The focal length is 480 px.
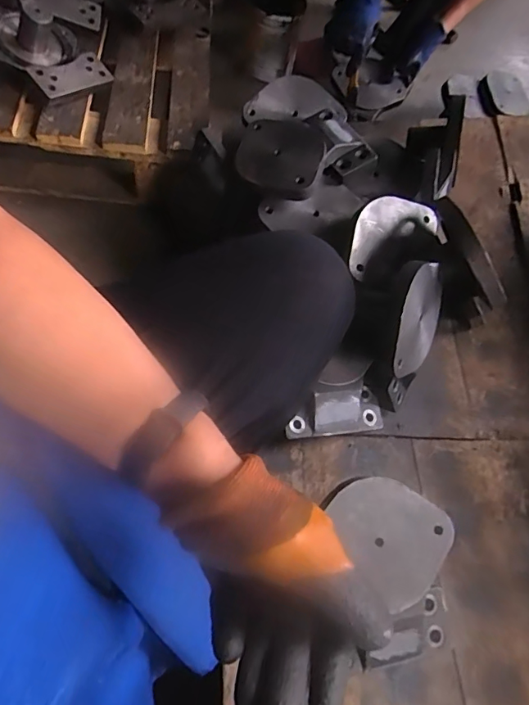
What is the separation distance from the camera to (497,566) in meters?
0.609

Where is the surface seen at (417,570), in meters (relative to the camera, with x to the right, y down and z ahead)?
(0.163, 0.235, 0.527)

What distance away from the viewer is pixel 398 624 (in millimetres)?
517

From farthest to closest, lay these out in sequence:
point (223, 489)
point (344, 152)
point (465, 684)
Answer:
point (344, 152), point (465, 684), point (223, 489)

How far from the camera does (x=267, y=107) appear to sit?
0.789m

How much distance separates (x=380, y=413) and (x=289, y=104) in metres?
0.525

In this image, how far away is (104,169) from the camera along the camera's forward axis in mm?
921

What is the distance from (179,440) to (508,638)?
521 mm

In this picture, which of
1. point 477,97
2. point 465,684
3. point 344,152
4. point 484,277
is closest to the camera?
point 465,684

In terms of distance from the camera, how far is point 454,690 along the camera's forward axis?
0.533m

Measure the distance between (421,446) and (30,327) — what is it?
1.869 feet

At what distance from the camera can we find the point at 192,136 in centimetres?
85.2

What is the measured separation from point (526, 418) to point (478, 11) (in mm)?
1519

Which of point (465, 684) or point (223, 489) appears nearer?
point (223, 489)

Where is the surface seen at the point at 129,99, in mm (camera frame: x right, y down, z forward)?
(-247, -462, 864)

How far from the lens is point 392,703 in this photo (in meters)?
0.517

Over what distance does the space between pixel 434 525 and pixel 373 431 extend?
0.522 ft

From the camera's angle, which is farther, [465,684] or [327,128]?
[327,128]

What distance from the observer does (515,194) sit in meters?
0.867

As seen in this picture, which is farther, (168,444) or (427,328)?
(427,328)

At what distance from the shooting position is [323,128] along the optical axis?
75.2 centimetres

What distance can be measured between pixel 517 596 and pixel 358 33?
0.997m

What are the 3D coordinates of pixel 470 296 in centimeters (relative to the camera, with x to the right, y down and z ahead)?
(28.6, -7.9, 68.8)
